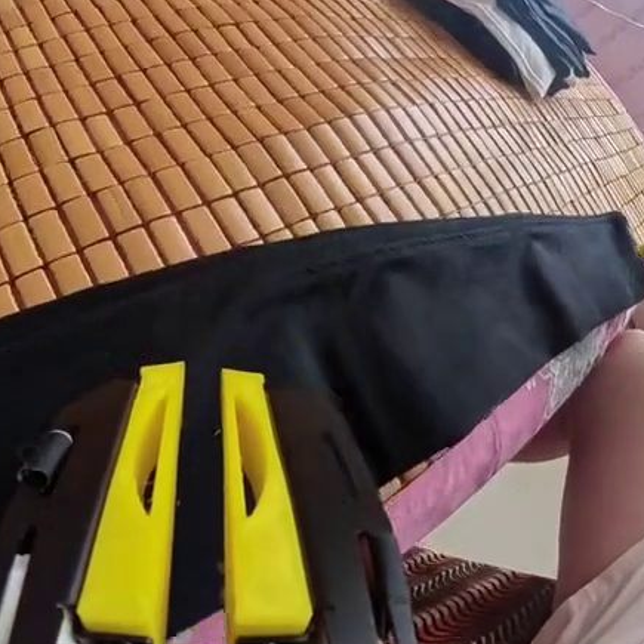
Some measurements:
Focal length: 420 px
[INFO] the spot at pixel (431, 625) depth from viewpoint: 18 inches
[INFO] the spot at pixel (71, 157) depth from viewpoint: 11 inches
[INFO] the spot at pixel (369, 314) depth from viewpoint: 13 inches
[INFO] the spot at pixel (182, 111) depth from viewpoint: 13 inches
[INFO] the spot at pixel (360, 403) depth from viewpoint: 12 inches
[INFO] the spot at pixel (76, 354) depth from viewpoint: 9 inches
